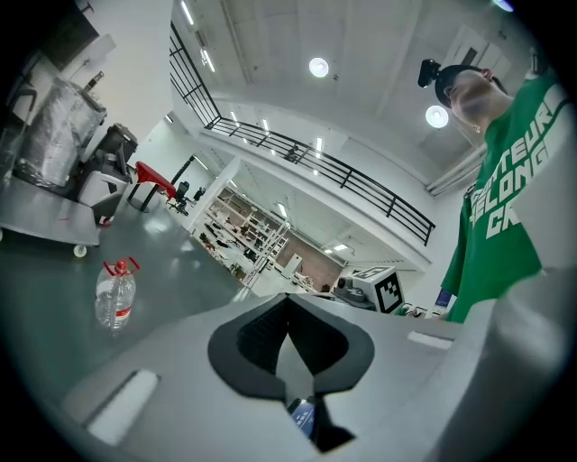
So how far away from us is the spot at (348, 300) in this picture?
A: 0.35 m
B: 0.09 m
C: 0.04 m
D: 0.18 m
D
I want the depth gap: how far behind the spot at (333, 171) is the spot at (187, 189)?
A: 1.01 m
B: 2.48 m
C: 1.58 m
D: 3.89 m
C
Give me the depth of the spot at (266, 157).
A: 3.07 m
B: 1.67 m
C: 5.68 m
A
Let me know the depth of the spot at (286, 130).
A: 3.18 m
B: 5.77 m
B
The spot at (368, 263) or the spot at (275, 141): which one is nearer the camera?
A: the spot at (275, 141)
B: the spot at (368, 263)
A
